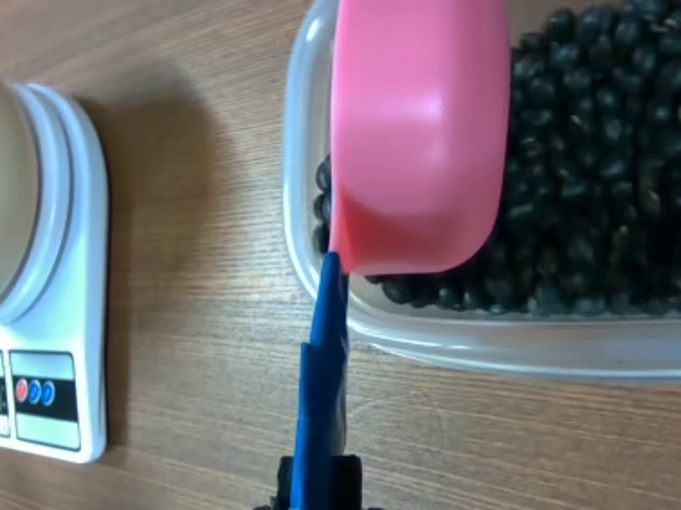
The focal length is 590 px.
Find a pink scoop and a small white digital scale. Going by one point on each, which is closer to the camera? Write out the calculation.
Pink scoop: at (420, 101), depth: about 11.5 cm
Small white digital scale: at (27, 348), depth: about 33.7 cm
Depths: 11.5 < 33.7
Answer: pink scoop
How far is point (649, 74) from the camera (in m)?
0.16
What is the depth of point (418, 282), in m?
0.18
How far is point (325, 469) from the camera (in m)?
0.09
